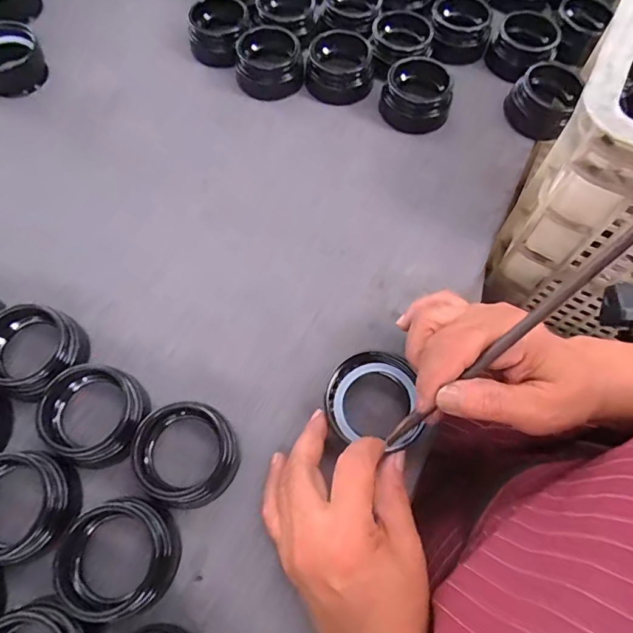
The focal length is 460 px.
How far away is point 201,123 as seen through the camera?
46.7cm

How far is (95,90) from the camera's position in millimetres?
491

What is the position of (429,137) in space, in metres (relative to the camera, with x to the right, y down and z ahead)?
(0.110, -0.174, 0.447)

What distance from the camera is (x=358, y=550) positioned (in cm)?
23.5

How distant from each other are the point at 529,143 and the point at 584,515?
365mm

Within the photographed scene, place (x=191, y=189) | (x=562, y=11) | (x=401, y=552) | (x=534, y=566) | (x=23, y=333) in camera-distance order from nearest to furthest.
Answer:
(x=534, y=566) → (x=401, y=552) → (x=23, y=333) → (x=191, y=189) → (x=562, y=11)

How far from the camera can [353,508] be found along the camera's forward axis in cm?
24.2

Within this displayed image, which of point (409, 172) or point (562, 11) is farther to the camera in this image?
point (562, 11)

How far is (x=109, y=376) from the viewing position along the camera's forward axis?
0.323 meters

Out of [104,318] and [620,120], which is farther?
[104,318]

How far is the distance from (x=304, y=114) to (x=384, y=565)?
0.398 m

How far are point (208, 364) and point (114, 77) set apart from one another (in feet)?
1.166

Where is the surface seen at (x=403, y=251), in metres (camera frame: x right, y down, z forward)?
(0.074, -0.055, 0.394)

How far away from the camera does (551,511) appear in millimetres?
239

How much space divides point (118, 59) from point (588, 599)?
60.2cm

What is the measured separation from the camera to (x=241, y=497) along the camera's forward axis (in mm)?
308

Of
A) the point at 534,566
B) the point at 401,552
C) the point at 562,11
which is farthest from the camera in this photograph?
the point at 562,11

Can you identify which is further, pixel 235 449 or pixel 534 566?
pixel 235 449

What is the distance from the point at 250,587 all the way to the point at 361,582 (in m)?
0.090

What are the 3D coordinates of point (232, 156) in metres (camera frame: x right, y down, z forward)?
(-0.081, -0.153, 0.440)

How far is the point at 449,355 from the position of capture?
25.9 cm

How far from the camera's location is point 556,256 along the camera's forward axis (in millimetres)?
441

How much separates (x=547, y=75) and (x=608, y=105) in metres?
0.177
